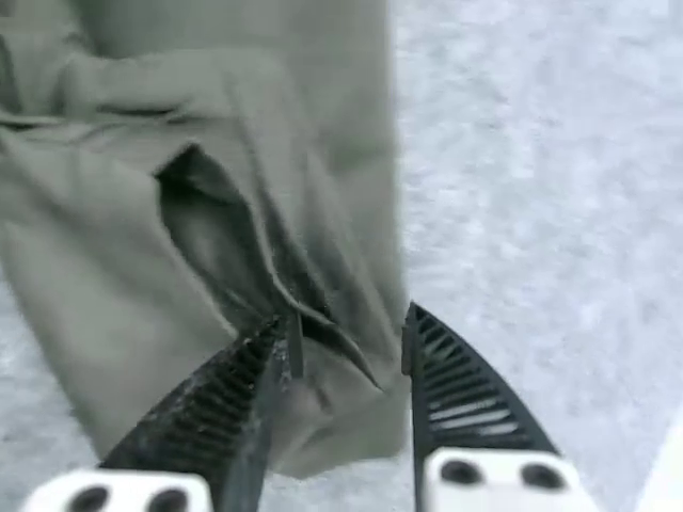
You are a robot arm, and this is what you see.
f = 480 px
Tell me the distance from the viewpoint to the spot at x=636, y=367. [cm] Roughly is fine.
28 cm, roughly.
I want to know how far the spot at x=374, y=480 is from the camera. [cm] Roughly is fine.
Somewhere near 24 cm.
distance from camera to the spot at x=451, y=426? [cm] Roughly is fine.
9 cm.
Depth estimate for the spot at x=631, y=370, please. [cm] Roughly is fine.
Close to 28 cm.
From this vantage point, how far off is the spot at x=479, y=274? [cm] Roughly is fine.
The camera is 21 cm from the spot at x=479, y=274.
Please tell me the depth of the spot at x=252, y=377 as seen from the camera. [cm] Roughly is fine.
About 10 cm.
